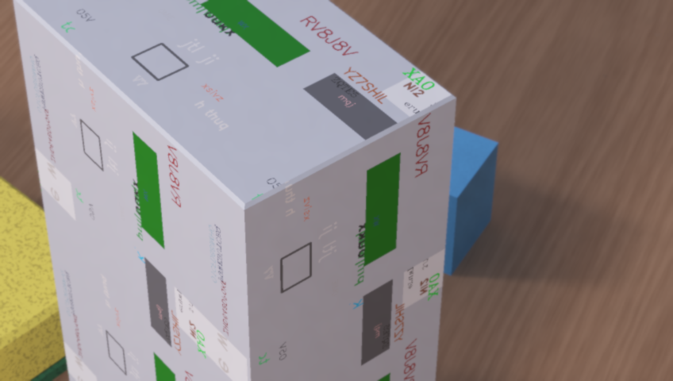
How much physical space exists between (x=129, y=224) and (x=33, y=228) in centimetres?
15.1

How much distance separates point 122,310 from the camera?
450mm

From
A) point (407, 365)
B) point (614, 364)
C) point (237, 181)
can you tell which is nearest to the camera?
point (237, 181)

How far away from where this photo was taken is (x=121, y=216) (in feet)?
1.382

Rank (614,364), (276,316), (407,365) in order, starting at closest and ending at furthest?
(276,316) → (407,365) → (614,364)

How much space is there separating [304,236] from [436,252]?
51 millimetres

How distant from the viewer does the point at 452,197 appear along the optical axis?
22.32 inches

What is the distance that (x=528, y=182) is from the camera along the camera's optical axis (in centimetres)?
62.7

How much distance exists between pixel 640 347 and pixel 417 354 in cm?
14.8

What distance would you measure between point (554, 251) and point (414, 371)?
0.165 metres

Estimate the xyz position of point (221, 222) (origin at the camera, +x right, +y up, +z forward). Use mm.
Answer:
(-25, -7, 375)

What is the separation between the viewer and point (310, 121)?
1.256 feet

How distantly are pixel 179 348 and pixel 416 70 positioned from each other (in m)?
0.094

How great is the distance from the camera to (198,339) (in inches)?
16.36

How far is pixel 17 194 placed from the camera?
573 millimetres

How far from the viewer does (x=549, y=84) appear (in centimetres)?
66.8

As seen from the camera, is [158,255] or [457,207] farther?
[457,207]

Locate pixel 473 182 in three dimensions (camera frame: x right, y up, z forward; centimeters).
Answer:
(4.6, 0.3, 57.7)

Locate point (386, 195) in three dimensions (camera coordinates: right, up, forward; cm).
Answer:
(1.1, -0.1, 39.4)

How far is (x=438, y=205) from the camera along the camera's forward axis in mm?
411

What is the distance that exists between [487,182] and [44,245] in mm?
153

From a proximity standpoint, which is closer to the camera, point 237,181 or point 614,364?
point 237,181
